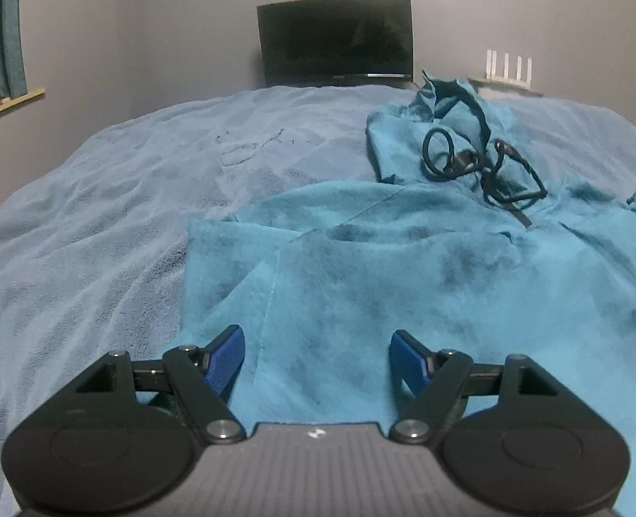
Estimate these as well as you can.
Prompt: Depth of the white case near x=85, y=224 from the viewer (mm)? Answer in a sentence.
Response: I don't see any white case in this image.

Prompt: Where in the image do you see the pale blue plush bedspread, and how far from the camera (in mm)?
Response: x=94, y=238, 263 millimeters

